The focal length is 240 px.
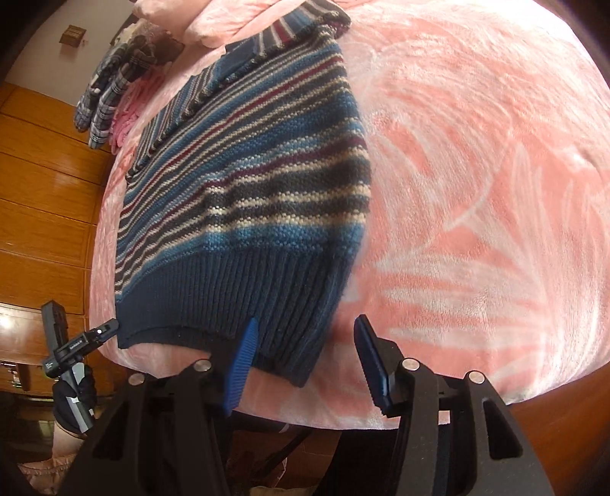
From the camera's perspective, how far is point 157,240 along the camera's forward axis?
279 millimetres

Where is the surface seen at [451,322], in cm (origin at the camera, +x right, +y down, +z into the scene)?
(7.9, 3.5, 10.4)

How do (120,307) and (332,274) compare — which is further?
(120,307)

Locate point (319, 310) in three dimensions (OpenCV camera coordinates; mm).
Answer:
(9, 32, 142)

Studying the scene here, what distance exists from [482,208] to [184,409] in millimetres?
169

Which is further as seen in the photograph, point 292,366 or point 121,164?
point 121,164

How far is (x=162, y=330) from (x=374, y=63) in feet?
1.241

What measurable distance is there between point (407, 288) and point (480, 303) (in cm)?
4.5

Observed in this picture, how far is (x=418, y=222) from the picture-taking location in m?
0.128

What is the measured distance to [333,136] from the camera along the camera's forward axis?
0.158 metres

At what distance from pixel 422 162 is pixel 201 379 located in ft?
0.554

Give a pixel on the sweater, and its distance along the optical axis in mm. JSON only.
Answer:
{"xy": [248, 171], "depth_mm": 202}

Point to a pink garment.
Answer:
[124,122]

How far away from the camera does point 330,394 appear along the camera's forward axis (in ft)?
0.446

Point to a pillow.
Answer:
(214, 23)

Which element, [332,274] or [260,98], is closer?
[332,274]

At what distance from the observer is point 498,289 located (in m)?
0.093

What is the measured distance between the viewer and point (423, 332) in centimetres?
11.1

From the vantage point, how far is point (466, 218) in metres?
0.112

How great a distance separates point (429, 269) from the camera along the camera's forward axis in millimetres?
118
